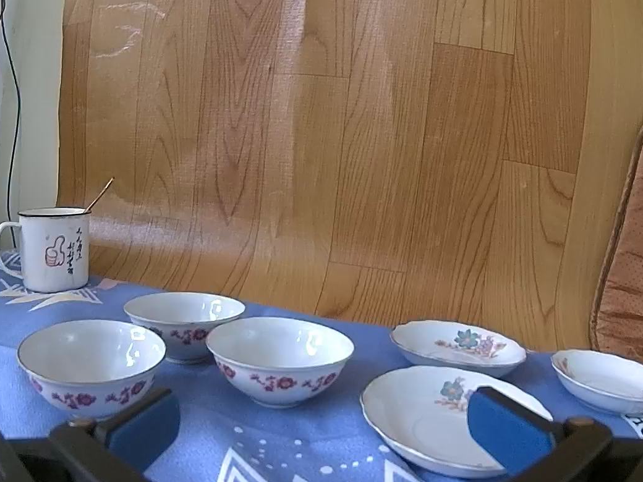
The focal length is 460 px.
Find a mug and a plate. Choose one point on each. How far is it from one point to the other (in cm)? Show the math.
Mug: at (52, 235), depth ~ 42.2 cm
Plate: at (481, 350), depth ~ 40.3 cm
Gap across the image ~ 44.5 cm
Depth gap = 42.2 - 40.3 = 1.9 cm
Total distance = sqrt(gap across the image**2 + depth gap**2) = sqrt(44.5**2 + 1.9**2) = 44.5 cm
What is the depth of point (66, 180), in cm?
56.8
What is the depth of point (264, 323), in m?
0.32
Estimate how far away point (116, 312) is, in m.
0.39
